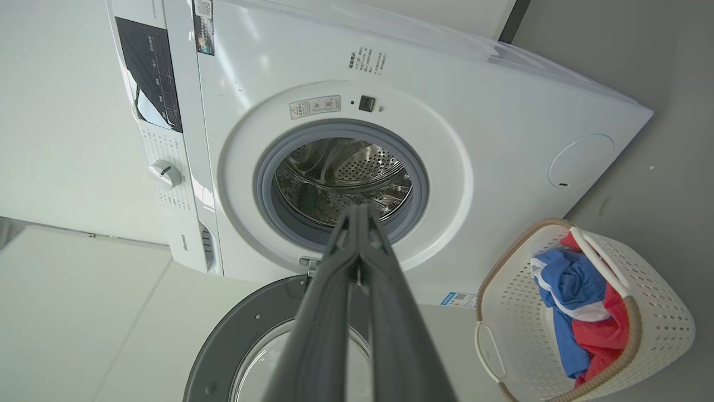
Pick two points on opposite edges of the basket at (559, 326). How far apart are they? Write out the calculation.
True size ≈ 31.4 cm
Edges: (492, 377), (645, 261)
Apparent size = √((645 - 492)² + (377 - 261)²) = 192 px
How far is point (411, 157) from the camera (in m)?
0.487
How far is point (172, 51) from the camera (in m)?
0.372
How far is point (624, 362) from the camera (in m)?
0.305
